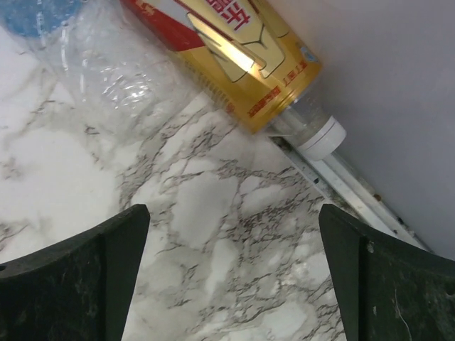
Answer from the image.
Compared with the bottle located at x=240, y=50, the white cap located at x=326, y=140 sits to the right in the photo.
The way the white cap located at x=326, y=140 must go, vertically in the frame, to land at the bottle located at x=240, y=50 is up.
